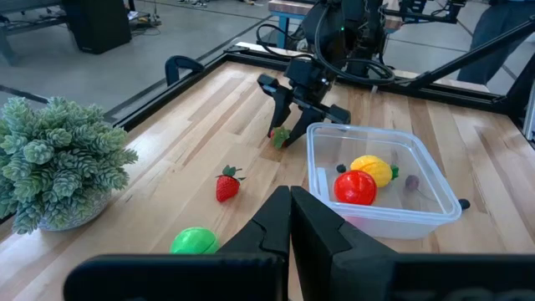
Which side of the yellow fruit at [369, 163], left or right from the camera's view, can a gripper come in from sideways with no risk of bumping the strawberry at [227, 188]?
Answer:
right
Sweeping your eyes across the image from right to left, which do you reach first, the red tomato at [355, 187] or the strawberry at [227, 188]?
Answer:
the red tomato
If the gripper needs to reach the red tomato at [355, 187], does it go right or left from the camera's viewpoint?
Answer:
right
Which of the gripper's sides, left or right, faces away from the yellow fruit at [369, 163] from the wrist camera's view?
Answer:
left
